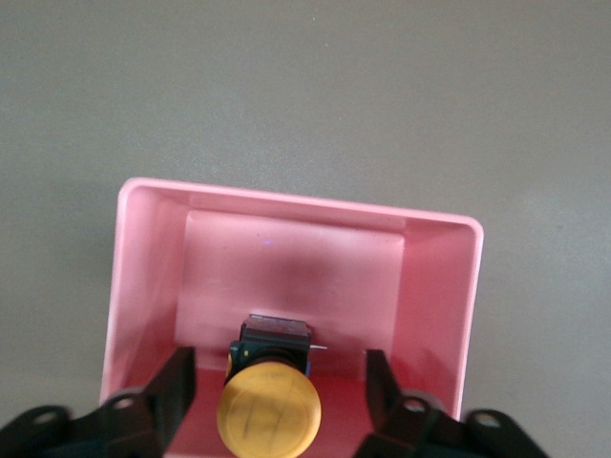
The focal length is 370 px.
(1) How far apart sideways are the gripper tips and the button located at (269, 413), and in what direction?
Solution: Approximately 0.3 centimeters to the left.
(2) Seen from my wrist camera, is the button located at (269, 413) above or below my line, and how far?
Solution: Should be 0.3 centimeters down.
